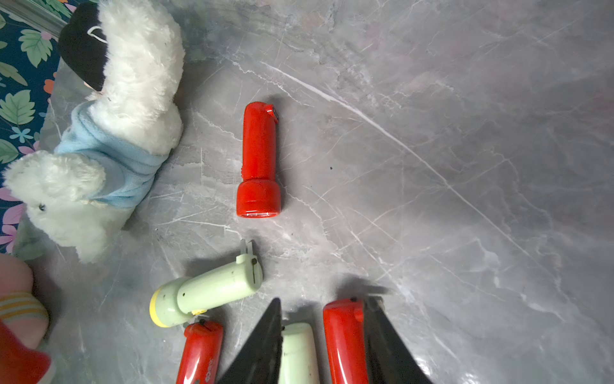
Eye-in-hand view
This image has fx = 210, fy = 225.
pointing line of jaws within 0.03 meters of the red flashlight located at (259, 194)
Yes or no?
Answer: No
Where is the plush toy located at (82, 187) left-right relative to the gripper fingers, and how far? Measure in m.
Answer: Measured left/right from the fingertips, the plush toy located at (82, 187) sits 0.226 meters to the left.
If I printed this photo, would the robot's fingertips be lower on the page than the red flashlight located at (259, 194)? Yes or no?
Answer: Yes.
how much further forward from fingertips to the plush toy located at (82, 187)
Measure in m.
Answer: Along where the gripper points, the separation between its tips and the plush toy located at (82, 187) is 0.119 meters.
